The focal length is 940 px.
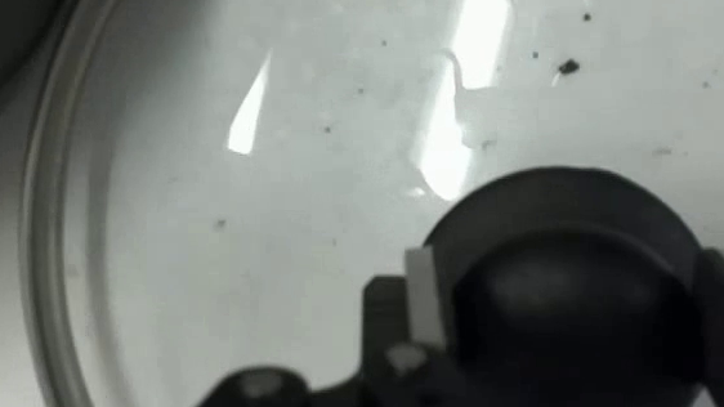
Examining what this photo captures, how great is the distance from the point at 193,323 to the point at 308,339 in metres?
0.03

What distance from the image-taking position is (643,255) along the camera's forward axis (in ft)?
0.52

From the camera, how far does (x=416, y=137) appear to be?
0.785 ft

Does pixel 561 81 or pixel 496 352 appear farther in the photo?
pixel 561 81

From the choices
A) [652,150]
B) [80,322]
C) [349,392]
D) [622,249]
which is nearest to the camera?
[349,392]

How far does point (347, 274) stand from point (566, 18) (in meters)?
0.09

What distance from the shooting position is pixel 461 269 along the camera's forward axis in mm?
164

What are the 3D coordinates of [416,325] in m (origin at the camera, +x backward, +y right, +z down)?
(-0.139, 0.008, 0.018)

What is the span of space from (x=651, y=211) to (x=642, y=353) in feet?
0.09

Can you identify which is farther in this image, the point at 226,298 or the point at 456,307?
the point at 226,298

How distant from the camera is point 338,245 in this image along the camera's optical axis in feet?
0.81

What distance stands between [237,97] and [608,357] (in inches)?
4.94

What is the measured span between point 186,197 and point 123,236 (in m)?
0.02

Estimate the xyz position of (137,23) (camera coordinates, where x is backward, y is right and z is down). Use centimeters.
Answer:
(-24.6, -5.8, -4.6)

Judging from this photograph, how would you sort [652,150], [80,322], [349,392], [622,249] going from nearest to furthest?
[349,392]
[622,249]
[652,150]
[80,322]

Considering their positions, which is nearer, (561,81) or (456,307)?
(456,307)

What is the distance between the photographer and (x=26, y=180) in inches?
9.16

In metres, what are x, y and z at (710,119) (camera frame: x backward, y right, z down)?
(-0.229, 0.085, -0.021)

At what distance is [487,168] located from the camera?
0.24 metres

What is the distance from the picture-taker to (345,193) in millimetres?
244

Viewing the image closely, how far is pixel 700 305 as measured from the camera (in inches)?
6.46

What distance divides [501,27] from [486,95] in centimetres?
1.7

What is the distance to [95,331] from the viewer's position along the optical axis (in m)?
0.26
